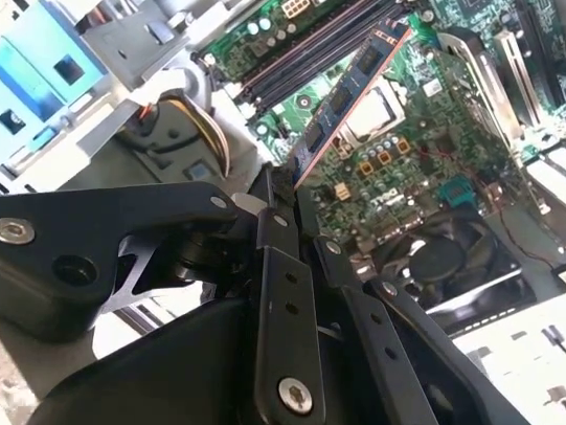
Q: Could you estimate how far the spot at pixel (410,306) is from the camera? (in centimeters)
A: About 10.9 cm
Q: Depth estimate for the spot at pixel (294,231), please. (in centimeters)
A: About 12.0 cm
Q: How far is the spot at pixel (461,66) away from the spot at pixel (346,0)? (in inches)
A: About 3.9 in
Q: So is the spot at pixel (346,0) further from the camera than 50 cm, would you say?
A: No
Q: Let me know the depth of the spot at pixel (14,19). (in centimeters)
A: About 18.3 cm
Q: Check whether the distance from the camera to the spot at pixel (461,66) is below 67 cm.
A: Yes
